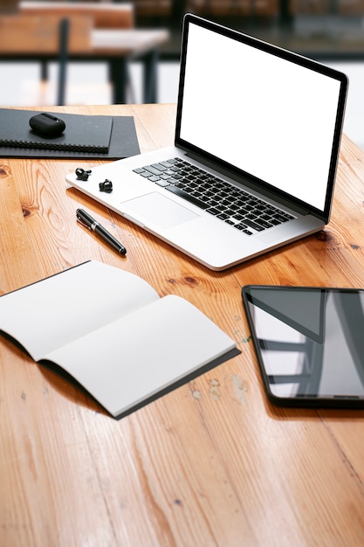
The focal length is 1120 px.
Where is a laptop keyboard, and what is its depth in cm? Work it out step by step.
Pixel: (214, 195)
Endpoints: (135, 169), (291, 219)
Size in the image = sqrt((291 - 135)^2 + (219 - 169)^2) = 164 px
True size: about 25.1 cm
Distance from the camera = focal length * true size / size in the image = 1120 * 25.1 / 164 = 171.4 cm
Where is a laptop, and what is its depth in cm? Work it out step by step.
Pixel: (236, 150)
Endpoints: (161, 237), (312, 61)
Size in the image = sqrt((312 - 161)^2 + (237 - 61)^2) = 232 px
True size: about 35.2 cm
Distance from the camera = focal length * true size / size in the image = 1120 * 35.2 / 232 = 169.9 cm
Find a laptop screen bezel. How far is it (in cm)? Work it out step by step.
Pixel: (234, 169)
Endpoints: (187, 13), (330, 212)
Size in the image = sqrt((330 - 187)^2 + (212 - 13)^2) = 245 px
True size: about 37.5 cm
Distance from the camera = focal length * true size / size in the image = 1120 * 37.5 / 245 = 171.4 cm
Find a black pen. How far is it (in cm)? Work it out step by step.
Pixel: (99, 230)
Endpoints: (76, 211), (125, 252)
Size in the image = sqrt((125 - 76)^2 + (252 - 211)^2) = 64 px
True size: about 9.5 cm
Distance from the camera = focal length * true size / size in the image = 1120 * 9.5 / 64 = 166.2 cm
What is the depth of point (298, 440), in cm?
132.2
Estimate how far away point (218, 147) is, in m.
1.795
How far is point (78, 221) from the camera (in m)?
1.687
